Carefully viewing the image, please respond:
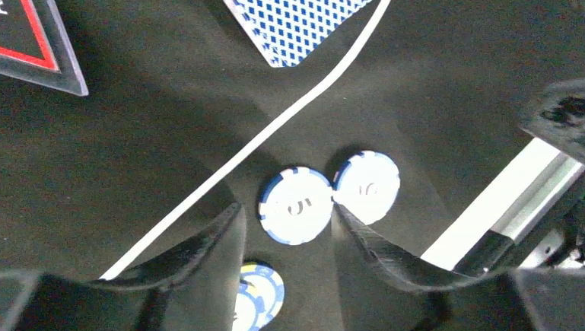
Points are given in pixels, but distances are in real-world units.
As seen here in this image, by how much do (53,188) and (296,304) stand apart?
129mm

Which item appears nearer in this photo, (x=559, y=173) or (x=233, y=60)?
(x=233, y=60)

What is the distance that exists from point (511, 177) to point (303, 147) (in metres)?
0.17

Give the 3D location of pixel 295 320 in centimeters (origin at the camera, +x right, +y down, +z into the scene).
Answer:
(0.2, 8.7, 18.2)

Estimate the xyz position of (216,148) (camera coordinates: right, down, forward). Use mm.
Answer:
(-33, -7, 143)

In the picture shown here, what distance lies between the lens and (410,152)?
0.19 metres

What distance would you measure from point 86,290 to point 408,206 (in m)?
0.19

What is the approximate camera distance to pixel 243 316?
0.16 metres

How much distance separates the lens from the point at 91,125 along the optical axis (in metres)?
0.12

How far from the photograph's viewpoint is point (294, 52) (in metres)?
0.13

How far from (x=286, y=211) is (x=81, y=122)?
93 millimetres

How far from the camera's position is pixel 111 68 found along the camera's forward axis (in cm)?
12.1

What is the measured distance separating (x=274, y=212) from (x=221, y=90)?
0.06 meters

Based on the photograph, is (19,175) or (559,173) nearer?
(19,175)

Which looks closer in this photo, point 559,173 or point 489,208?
point 489,208

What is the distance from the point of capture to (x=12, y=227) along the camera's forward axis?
0.12 metres

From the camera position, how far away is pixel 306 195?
0.16 m

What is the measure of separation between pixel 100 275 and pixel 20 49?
0.293 ft

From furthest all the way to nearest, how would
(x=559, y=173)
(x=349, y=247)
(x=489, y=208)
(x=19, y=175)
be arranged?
(x=559, y=173) > (x=489, y=208) > (x=19, y=175) > (x=349, y=247)

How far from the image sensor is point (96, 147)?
0.408 feet

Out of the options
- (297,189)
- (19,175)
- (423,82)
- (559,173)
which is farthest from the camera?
(559,173)

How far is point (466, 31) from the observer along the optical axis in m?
0.18

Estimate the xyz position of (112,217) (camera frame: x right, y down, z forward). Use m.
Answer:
(-0.073, 0.021, 0.132)
